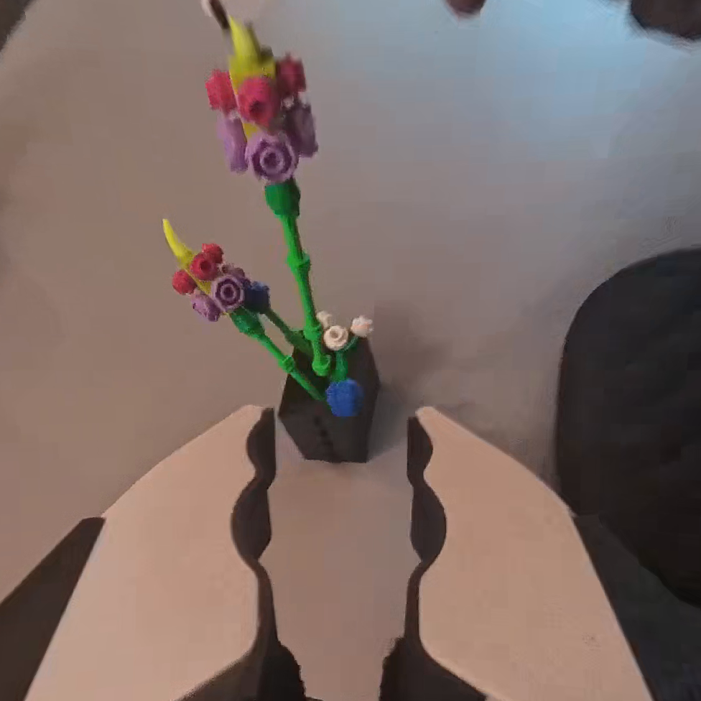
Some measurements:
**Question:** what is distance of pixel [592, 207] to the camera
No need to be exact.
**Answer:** 10 in

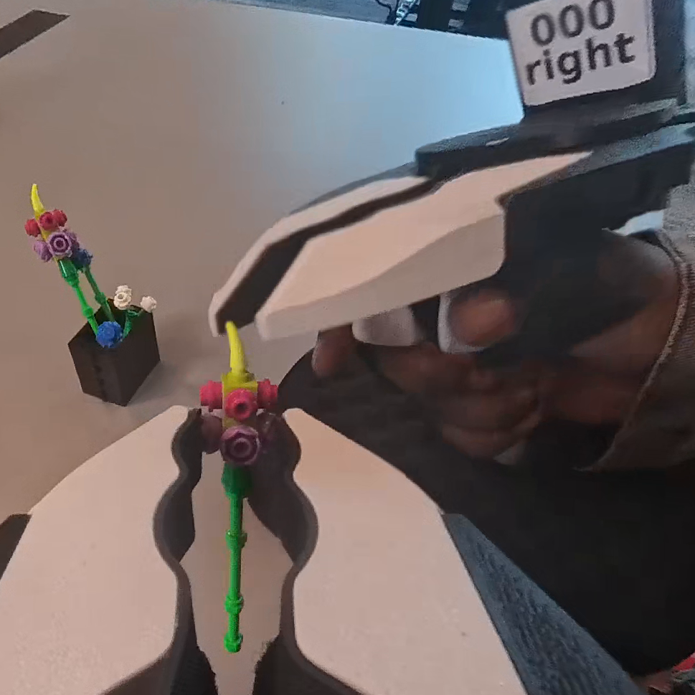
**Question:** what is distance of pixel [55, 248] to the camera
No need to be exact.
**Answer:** 9 in

